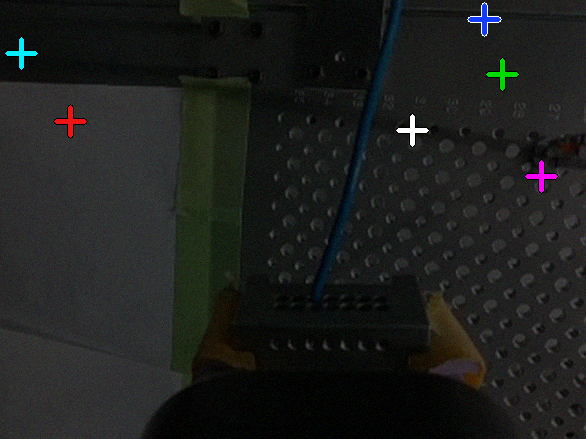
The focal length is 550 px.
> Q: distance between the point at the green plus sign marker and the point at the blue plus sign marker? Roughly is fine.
3 cm
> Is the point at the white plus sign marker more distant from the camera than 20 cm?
Yes
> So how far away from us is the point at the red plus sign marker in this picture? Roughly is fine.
42 cm
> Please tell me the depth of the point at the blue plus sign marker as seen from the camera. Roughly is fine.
33 cm
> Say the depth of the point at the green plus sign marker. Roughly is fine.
33 cm
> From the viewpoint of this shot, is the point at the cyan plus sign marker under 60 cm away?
Yes
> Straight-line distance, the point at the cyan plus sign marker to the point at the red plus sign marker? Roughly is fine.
7 cm
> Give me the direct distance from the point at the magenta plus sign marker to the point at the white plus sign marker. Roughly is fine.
8 cm
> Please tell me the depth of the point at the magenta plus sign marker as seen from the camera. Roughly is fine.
33 cm
